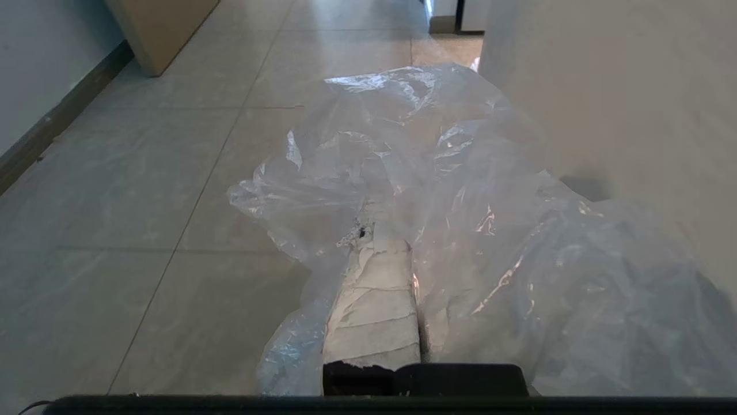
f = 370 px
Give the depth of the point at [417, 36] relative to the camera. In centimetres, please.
around 163.8 centimetres
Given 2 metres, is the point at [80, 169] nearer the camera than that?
yes
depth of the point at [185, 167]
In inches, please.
around 44.5 inches
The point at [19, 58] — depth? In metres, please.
around 1.136 metres
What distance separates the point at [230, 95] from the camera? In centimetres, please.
around 138.3 centimetres
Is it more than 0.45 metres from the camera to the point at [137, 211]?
yes
